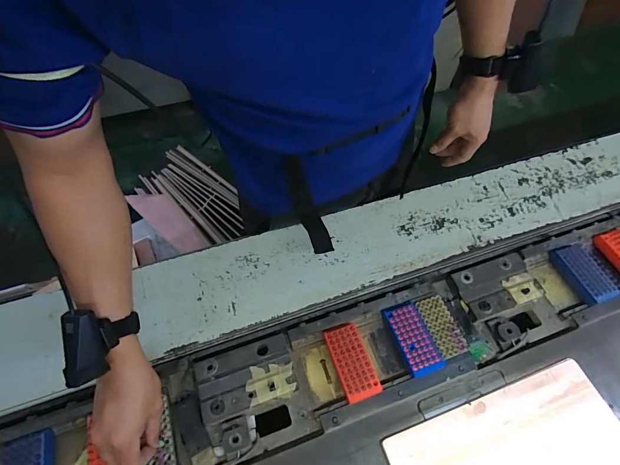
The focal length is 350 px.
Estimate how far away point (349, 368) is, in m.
0.550
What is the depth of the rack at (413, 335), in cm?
58.1
